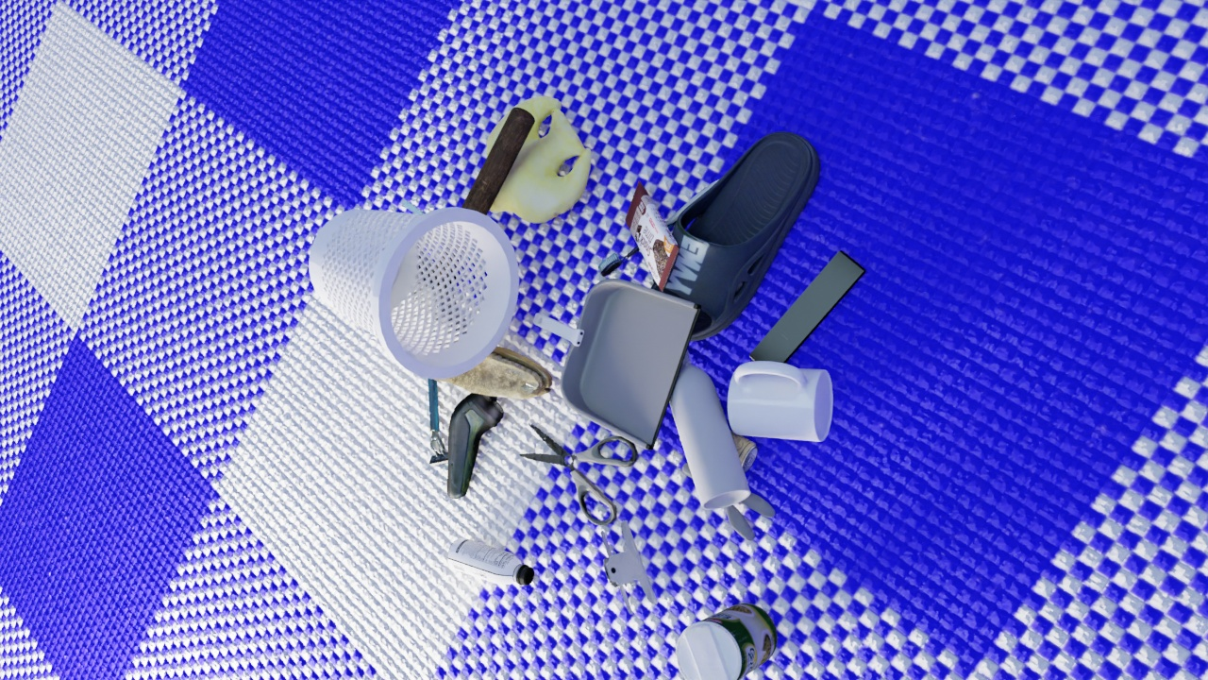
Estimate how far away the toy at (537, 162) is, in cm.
109.7
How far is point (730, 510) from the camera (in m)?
0.93
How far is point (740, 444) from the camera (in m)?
0.93
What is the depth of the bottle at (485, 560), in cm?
108.1
